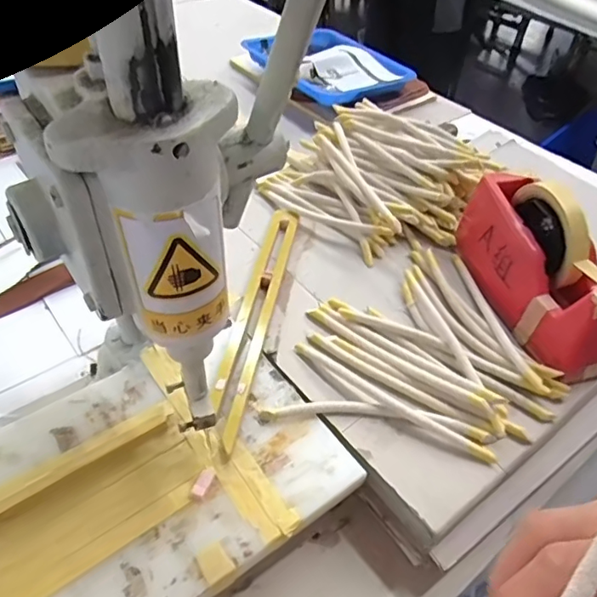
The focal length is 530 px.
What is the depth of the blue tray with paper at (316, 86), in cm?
98.1
